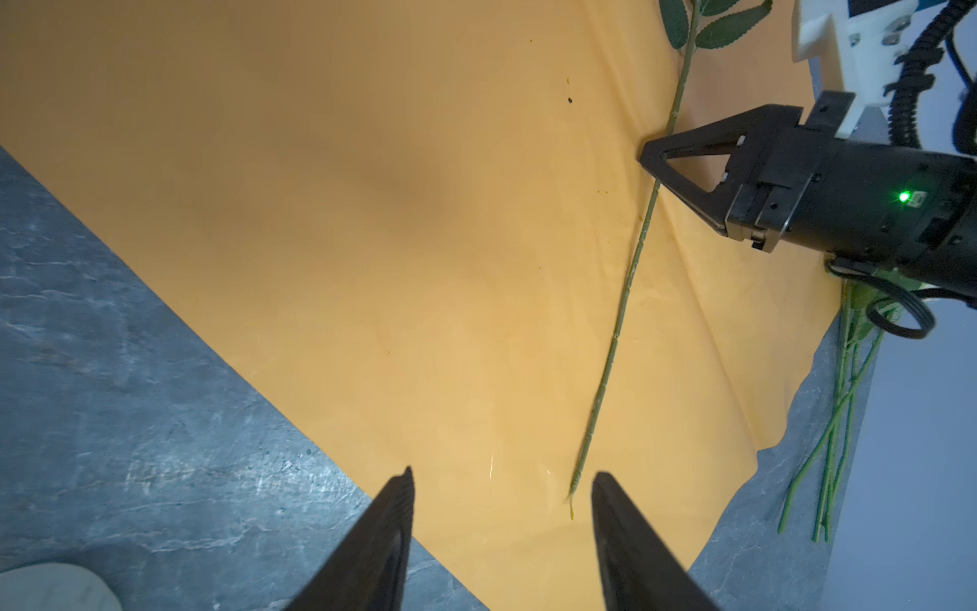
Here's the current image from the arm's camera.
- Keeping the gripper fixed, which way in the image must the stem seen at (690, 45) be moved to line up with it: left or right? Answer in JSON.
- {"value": "left"}
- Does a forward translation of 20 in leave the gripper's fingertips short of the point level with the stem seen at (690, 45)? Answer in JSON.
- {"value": false}
